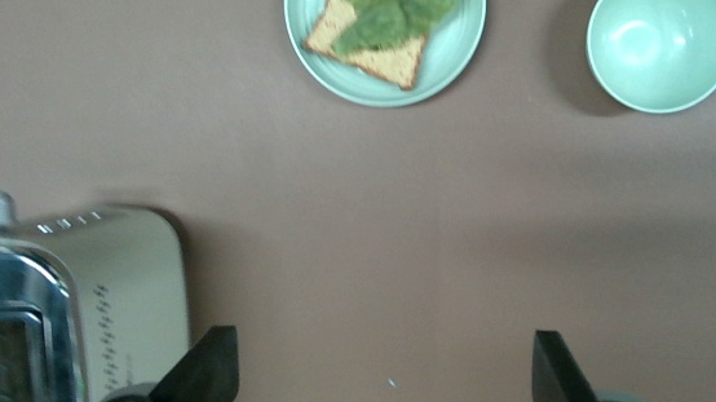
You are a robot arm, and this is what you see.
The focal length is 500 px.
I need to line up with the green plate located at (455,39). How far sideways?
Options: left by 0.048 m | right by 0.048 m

right by 0.048 m

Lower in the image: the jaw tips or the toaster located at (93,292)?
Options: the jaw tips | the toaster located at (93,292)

the jaw tips

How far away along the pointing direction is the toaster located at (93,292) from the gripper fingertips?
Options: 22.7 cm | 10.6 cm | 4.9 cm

22.7 cm

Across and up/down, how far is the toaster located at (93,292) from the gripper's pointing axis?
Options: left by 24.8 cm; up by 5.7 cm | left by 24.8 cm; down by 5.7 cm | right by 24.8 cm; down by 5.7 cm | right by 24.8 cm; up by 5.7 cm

left by 24.8 cm; down by 5.7 cm

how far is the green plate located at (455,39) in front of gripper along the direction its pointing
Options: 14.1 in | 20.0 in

14.1 in

